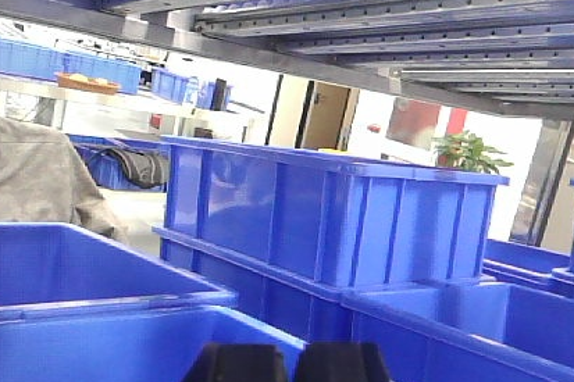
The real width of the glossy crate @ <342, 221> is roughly 15.9 cm.
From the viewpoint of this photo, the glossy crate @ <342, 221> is 82.6 cm away.
